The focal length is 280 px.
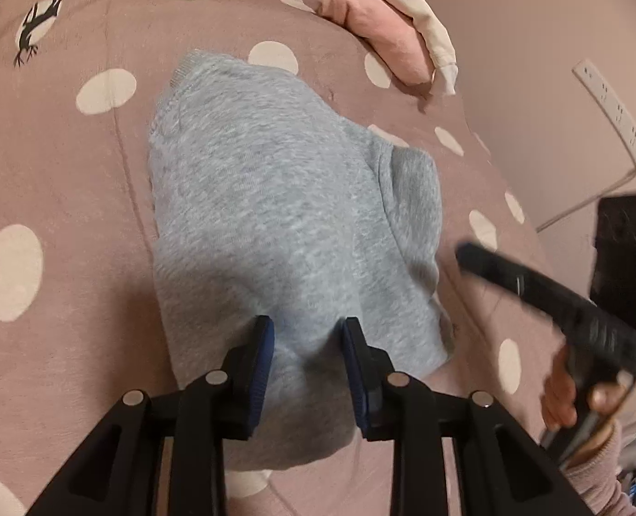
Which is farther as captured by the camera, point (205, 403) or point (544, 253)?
point (544, 253)

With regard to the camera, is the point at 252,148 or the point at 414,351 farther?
the point at 414,351

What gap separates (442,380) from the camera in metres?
0.209

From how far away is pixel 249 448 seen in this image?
99 millimetres

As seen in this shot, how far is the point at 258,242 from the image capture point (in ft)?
0.402

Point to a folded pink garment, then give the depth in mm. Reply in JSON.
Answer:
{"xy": [384, 33], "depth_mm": 318}

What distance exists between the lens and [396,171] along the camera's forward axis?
0.206 meters

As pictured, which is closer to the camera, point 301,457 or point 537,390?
point 301,457

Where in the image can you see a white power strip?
[614, 116]

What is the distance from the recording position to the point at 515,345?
284 mm

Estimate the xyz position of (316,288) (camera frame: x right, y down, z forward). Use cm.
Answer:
(-0.1, 1.3, 12.3)

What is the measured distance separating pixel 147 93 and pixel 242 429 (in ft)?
0.911

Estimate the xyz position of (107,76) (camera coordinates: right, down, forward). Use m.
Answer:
(-0.206, -0.179, 0.177)

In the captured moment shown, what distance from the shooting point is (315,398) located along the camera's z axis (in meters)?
0.113

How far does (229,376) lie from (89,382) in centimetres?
10.9

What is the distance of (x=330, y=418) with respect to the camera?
111mm

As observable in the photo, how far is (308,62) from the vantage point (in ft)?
0.998

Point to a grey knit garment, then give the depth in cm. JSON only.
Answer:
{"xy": [274, 212], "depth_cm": 12.8}

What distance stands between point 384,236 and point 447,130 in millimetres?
382

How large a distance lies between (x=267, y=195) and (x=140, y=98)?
19.2 centimetres
